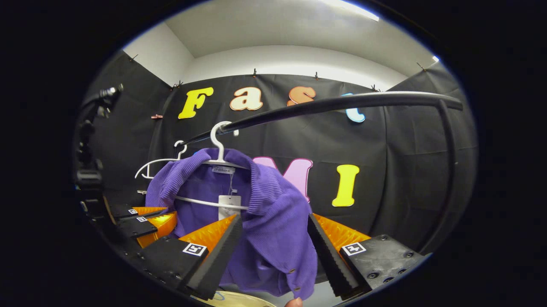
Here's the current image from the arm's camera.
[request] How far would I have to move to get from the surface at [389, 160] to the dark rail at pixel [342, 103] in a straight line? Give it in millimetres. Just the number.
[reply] 1037
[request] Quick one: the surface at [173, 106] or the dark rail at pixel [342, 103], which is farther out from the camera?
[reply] surface at [173, 106]
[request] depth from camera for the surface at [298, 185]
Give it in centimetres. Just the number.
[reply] 74.4
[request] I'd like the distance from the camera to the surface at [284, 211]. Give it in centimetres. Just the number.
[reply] 22.8
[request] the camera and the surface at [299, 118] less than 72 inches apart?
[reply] yes
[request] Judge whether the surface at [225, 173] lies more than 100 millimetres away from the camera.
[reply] yes
